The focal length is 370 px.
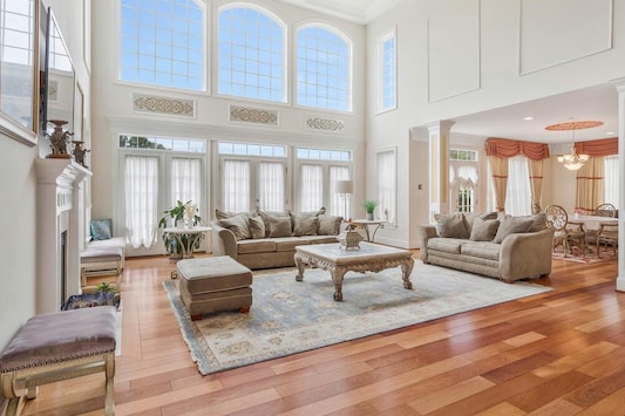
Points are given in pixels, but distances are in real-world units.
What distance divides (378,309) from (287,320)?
35.6 inches

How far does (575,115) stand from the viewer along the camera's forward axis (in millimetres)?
6227

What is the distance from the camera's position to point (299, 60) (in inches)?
324

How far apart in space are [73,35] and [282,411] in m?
4.65

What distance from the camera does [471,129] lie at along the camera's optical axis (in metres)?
7.88

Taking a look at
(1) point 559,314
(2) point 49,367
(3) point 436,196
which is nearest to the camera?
(2) point 49,367

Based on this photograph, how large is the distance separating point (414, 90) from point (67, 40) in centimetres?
583

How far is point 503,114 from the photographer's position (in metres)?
6.17

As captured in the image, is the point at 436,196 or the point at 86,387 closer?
the point at 86,387

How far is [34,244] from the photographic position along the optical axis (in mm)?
2562

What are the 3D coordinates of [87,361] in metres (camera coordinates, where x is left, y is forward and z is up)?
(1.11, 1.93, -0.76)

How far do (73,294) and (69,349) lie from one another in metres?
1.85

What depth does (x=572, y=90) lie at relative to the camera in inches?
185

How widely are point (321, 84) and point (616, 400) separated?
25.4 feet

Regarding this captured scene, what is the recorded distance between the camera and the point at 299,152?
816 cm

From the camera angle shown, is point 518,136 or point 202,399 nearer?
point 202,399

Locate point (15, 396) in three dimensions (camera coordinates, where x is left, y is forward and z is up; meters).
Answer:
(1.36, 1.82, -0.87)

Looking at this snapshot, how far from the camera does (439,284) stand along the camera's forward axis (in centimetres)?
462

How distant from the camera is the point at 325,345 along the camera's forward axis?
9.42ft

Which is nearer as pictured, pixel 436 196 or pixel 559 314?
pixel 559 314

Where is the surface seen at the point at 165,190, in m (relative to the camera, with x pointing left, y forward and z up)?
(2.68, 6.94, 0.33)

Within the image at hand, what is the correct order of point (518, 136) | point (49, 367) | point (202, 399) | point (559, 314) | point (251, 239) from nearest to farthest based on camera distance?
point (49, 367) < point (202, 399) < point (559, 314) < point (251, 239) < point (518, 136)

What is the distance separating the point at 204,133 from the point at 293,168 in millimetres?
1968
